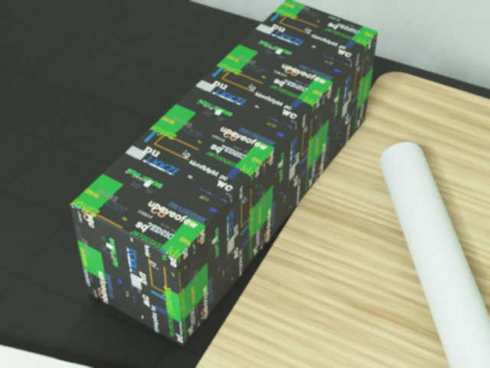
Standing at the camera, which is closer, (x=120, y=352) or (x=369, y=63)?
(x=120, y=352)

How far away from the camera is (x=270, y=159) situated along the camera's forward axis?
0.410 m

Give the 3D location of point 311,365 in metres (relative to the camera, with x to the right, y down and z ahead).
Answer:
(0.032, 0.086, 0.403)

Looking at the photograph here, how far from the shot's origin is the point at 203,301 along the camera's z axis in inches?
16.06

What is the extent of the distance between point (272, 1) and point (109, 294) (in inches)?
24.15

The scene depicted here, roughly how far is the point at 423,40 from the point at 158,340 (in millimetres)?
593

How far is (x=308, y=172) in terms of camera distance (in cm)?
46.7

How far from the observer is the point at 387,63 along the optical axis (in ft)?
1.842

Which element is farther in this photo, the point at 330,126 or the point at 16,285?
the point at 330,126

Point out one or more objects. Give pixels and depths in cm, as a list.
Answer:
- box (223, 169): 39.7 cm

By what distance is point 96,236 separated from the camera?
1.273 ft

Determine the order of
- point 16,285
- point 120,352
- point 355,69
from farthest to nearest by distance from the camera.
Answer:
point 355,69 > point 16,285 > point 120,352

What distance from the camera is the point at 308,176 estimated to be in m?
0.471

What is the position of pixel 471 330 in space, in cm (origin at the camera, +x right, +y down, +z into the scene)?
(10.3, 6.7, 38.7)

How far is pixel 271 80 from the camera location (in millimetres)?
442

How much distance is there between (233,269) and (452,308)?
10.7 centimetres

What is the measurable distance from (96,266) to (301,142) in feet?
0.395

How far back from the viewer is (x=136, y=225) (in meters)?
0.373
